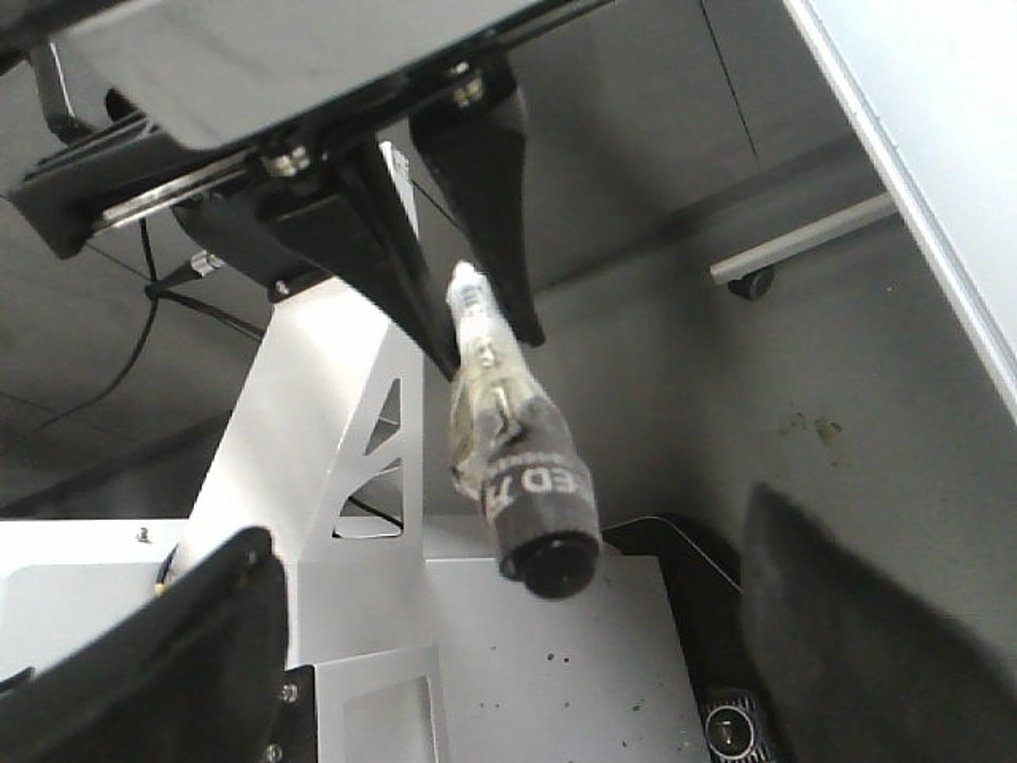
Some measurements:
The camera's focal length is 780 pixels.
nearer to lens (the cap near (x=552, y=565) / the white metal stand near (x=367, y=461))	the cap
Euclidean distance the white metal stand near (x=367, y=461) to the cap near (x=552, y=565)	41 cm
